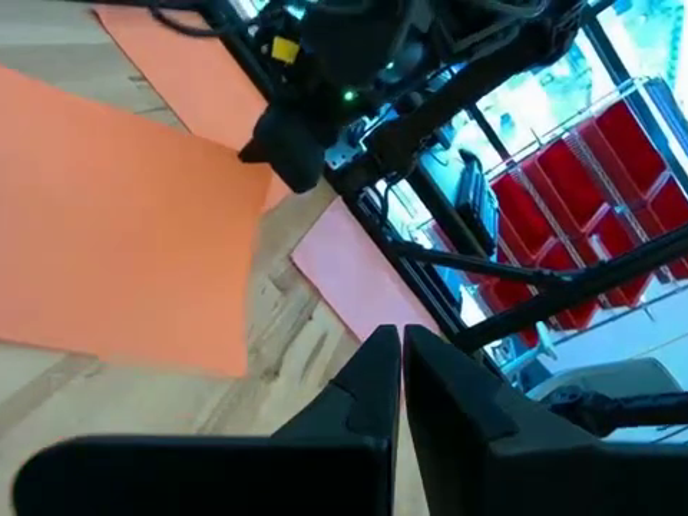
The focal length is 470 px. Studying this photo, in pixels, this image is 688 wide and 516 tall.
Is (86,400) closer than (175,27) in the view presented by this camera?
Yes

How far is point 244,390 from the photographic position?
0.436 metres

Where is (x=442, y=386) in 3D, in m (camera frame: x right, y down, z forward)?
(0.015, 0.020, 0.071)

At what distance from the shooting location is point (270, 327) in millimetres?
507

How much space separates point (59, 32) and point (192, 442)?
581 millimetres

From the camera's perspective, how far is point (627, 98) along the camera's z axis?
2.540m

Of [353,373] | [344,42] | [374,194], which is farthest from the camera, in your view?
[374,194]

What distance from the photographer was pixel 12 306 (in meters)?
0.313

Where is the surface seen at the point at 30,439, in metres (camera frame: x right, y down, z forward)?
(-0.194, 0.112, 0.283)

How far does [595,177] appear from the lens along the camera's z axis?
2578 mm

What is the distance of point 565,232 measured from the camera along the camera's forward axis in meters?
2.682

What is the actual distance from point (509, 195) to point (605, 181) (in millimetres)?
509

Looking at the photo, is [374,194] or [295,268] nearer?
[295,268]

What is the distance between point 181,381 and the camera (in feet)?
1.272

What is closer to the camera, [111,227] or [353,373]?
[353,373]

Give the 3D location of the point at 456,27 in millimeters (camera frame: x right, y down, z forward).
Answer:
(84, -172, 347)

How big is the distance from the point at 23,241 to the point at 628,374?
7.180 ft

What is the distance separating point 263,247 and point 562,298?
51.8 cm

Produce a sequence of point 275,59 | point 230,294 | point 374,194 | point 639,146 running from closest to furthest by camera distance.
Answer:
point 275,59, point 230,294, point 374,194, point 639,146

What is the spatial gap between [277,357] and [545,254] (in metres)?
2.596

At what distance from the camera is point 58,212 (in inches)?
14.79

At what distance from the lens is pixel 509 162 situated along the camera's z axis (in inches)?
112.02

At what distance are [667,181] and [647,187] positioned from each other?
0.316ft
